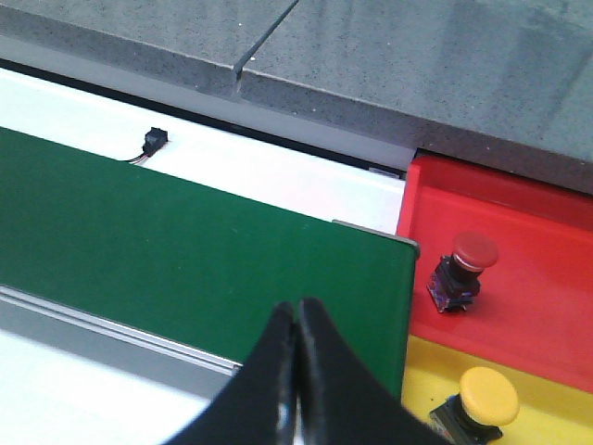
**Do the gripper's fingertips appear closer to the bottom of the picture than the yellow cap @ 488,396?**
no

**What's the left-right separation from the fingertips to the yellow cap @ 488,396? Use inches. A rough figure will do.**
right by 5

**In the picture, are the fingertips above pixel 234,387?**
yes

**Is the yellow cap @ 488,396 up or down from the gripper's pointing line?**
down

